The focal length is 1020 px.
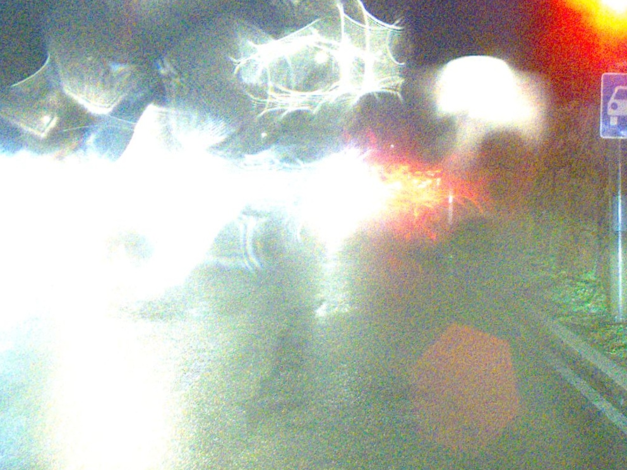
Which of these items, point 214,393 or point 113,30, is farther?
point 113,30

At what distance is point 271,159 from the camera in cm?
7056

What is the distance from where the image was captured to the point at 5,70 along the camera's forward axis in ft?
63.5

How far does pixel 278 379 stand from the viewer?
795cm

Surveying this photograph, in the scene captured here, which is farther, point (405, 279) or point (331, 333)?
point (405, 279)

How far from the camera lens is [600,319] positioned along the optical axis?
389 inches

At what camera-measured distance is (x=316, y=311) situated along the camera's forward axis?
1149 cm

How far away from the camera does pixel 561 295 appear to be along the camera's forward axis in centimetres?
1167

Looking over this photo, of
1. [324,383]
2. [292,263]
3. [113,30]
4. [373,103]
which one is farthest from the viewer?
[373,103]

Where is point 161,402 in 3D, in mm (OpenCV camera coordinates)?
(-1040, 1097, 7177)

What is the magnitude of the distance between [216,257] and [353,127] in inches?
2049

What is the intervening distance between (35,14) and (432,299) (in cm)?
1031

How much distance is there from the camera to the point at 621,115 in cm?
956

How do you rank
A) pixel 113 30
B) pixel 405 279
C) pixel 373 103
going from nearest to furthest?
pixel 405 279 < pixel 113 30 < pixel 373 103

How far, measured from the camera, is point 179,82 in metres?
34.1

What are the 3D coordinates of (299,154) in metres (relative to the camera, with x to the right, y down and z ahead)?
(-0.96, -5.29, 70.54)

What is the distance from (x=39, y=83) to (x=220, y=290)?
8085 mm

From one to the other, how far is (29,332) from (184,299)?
3.07 meters

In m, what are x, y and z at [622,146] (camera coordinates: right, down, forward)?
(3.62, -0.99, 11.73)

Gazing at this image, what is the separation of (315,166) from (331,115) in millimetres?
3552

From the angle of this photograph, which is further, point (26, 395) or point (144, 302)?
point (144, 302)

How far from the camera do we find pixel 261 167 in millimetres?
70717

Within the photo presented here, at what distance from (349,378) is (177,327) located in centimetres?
291
